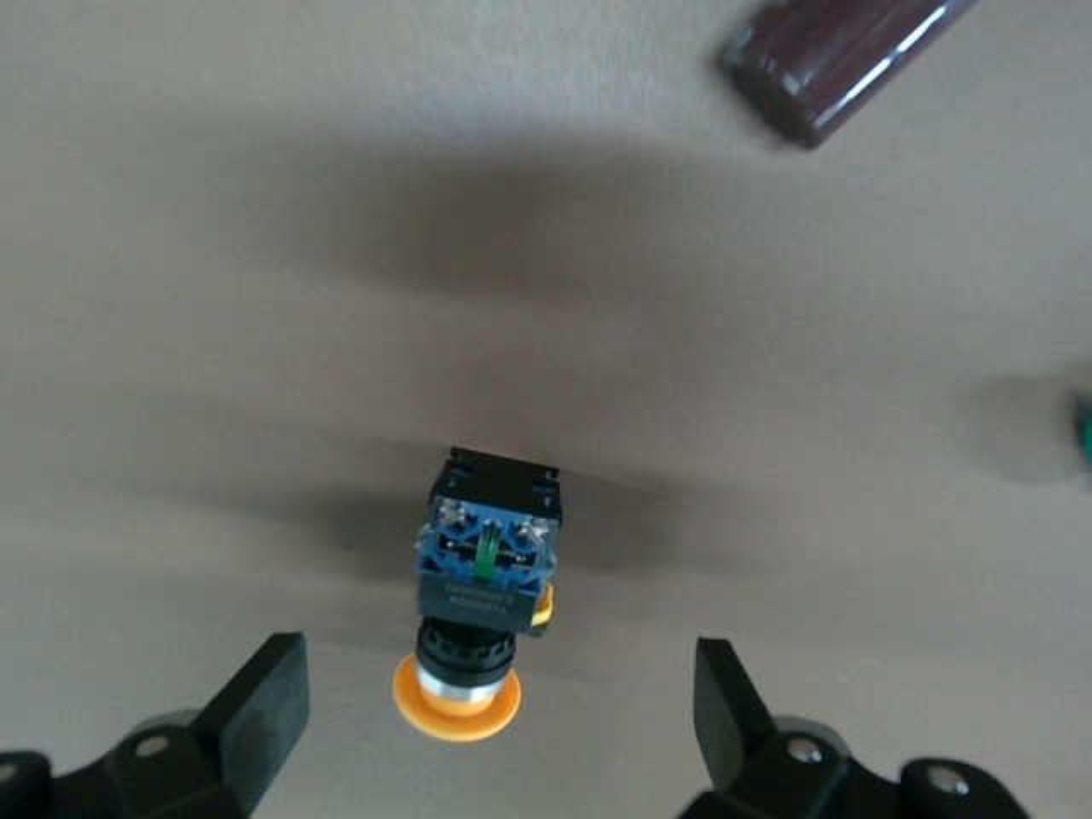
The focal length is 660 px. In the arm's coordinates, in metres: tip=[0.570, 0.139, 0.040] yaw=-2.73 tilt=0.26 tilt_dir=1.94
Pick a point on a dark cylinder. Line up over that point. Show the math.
Dark cylinder: pixel (809, 60)
Going straight down, the gripper lands at: (510, 606)
Error right in the image: about 0.064 m
Error up in the image: about 0.132 m
Image right, in the arm's axes = (cos(yaw), sin(yaw)) = (cos(-2.73), sin(-2.73)) = (-0.916, -0.400)
Image up, in the arm's axes = (-sin(yaw), cos(yaw)) = (0.400, -0.916)
Move = error right * image right + error up * image up = 0.064 * (-0.916, -0.400) + 0.132 * (0.400, -0.916) = (-0.006, -0.147) m
Goal = tip + move = (0.570, 0.139) + (-0.006, -0.147) = (0.564, -0.008) m
Length of the move = sqrt((-0.006)^2 + (-0.147)^2) = 0.147 m
Lined up before the move (within 0.02 m)? 0.147 >= 0.02, so no
